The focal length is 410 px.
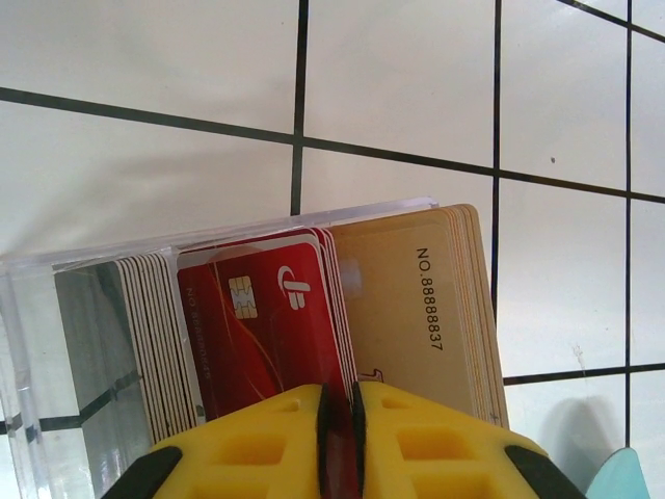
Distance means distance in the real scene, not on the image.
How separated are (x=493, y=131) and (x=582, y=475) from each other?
0.18 m

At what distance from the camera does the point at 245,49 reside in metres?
0.15

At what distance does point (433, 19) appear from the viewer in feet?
0.61

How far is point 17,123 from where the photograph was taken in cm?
12.4

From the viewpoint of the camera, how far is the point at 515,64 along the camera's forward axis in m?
0.20

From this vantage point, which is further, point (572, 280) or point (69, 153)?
point (572, 280)

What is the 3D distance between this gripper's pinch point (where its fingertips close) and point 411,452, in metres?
0.03

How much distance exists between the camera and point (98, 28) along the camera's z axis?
0.13 metres

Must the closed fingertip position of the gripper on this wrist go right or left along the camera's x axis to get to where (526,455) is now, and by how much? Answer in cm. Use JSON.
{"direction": "right", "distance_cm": 2.7}

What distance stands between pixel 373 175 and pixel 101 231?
0.338 feet

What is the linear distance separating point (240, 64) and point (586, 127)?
7.39 inches

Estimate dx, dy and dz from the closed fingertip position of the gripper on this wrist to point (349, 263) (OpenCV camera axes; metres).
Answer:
(0.002, -0.032, 0.009)

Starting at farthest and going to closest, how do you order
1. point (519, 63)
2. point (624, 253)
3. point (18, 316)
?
point (624, 253), point (519, 63), point (18, 316)

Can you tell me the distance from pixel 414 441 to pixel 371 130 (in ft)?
0.43

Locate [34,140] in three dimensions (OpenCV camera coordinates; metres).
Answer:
(-0.092, -0.035, 0.126)

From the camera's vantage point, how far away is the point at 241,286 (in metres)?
0.09

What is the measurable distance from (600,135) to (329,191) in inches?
6.64

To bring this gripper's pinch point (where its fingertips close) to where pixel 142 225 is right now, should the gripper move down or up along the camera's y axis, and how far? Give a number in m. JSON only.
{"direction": "up", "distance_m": 0.044}

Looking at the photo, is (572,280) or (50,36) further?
(572,280)

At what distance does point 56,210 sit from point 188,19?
0.08m

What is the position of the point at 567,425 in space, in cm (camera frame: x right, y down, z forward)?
(12.3, 8.9, 21.1)

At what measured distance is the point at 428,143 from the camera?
0.597 feet

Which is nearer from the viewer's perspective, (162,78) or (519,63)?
(162,78)

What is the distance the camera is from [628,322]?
23.2cm

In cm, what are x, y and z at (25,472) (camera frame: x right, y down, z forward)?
(-9.3, 6.6, 12.3)

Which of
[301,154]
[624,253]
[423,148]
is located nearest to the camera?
[301,154]

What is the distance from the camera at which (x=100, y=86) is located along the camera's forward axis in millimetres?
133
